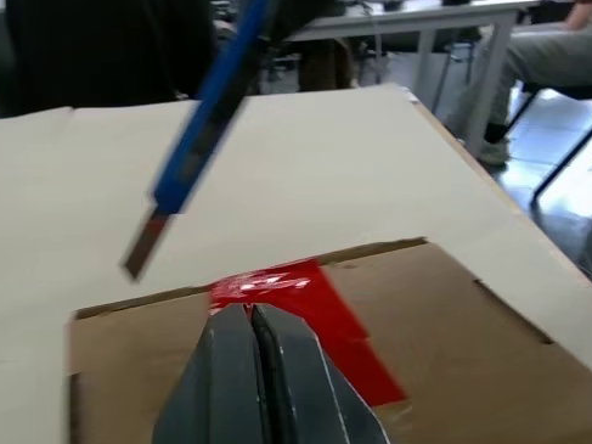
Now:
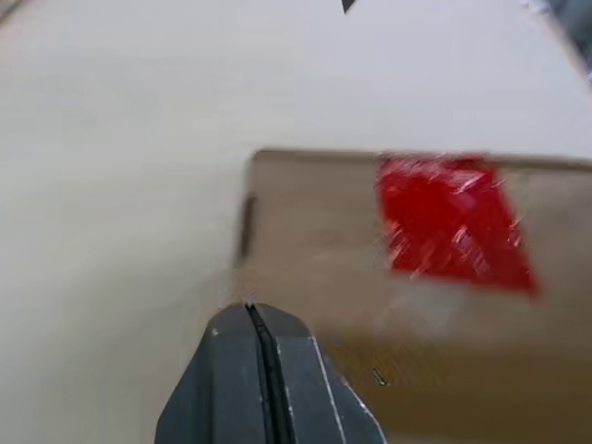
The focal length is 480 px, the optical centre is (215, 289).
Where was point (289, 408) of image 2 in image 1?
on the gripper
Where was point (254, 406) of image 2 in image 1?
on the gripper
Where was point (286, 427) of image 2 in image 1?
on the gripper
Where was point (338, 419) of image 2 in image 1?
on the gripper
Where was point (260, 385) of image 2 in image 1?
on the gripper
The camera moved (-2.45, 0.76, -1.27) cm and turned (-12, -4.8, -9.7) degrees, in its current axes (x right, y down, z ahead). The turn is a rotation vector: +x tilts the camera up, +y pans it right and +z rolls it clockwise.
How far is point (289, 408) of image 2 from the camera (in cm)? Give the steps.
Same point in image 1: it moves with the camera, so can't triangulate
Estimated depth ≈ 6.1 cm
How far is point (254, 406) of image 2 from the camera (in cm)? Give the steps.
Same point in image 1: it moves with the camera, so can't triangulate
Estimated depth ≈ 6.2 cm
